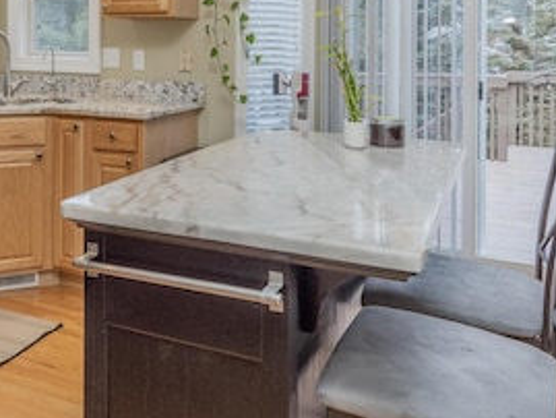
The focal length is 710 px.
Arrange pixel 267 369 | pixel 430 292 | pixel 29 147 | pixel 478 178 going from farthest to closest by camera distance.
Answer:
pixel 478 178 > pixel 29 147 > pixel 430 292 > pixel 267 369

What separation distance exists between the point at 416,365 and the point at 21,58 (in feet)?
12.6

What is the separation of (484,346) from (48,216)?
2.76m

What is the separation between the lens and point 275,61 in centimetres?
428

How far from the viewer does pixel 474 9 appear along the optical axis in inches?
164

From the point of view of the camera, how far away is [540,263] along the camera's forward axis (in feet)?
7.59

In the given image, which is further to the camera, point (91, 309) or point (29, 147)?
point (29, 147)

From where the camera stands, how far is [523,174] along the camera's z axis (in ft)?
14.1

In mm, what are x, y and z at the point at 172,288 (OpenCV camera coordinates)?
(-210, 155, 1384)

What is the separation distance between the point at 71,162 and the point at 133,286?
2.49 m

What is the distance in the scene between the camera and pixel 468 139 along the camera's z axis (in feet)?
14.0

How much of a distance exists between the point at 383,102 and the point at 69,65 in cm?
200

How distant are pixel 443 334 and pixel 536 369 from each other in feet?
0.66

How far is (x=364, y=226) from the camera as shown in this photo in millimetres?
1342

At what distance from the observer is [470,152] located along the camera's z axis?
4.30m

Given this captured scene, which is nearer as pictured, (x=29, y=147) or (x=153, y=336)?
(x=153, y=336)

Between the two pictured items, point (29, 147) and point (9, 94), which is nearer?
point (29, 147)

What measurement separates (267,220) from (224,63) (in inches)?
114

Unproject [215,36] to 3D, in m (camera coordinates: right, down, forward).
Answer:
(-0.37, -1.02, 4.08)

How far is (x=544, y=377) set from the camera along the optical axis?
1.52m

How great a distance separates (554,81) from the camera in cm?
413

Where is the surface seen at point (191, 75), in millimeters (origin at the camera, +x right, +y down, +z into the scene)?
(-522, -797, 4138)

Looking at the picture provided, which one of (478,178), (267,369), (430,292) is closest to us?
(267,369)
